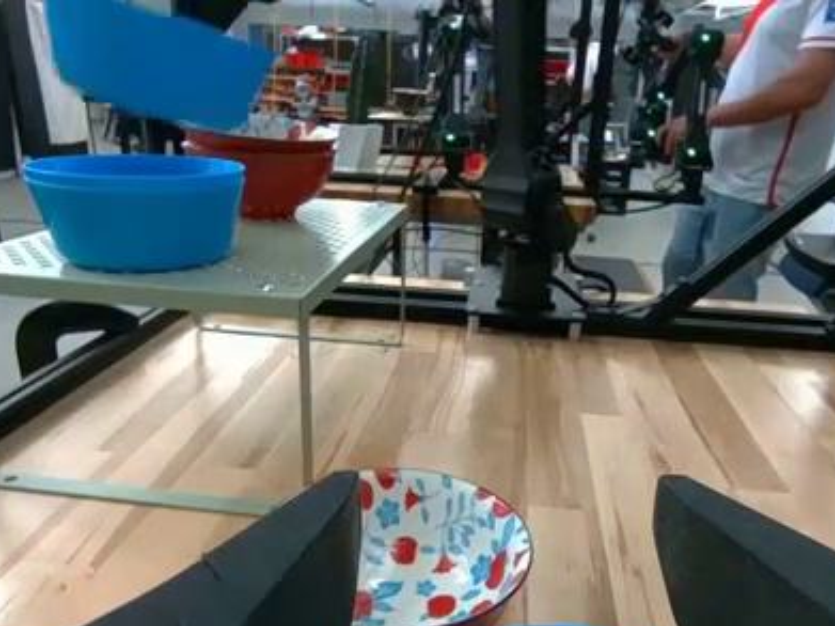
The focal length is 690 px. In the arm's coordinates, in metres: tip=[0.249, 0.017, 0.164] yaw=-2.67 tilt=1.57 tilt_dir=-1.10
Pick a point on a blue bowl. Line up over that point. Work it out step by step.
Blue bowl: pixel (135, 208)
Where the gripper would land: below the picture
Gap right in the picture: about -0.180 m
Gap up in the picture: about 0.268 m
Picture right, in the arm's axes = (cos(yaw), sin(yaw)) = (cos(-2.67), sin(-2.67)) = (-0.891, -0.454)
Picture up, in the arm's axes = (-sin(yaw), cos(yaw)) = (0.454, -0.891)
Move = gap right * picture right + gap up * picture up = -0.180 * (-0.891, -0.454) + 0.268 * (0.454, -0.891) = (0.282, -0.157) m
Goal = tip + move = (0.249, 0.017) + (0.282, -0.157) = (0.531, -0.140) m
Distance to move = sqrt(0.282^2 + (-0.157)^2) = 0.323 m
Lined up already (within 0.02 m)? 0.323 >= 0.02, so no
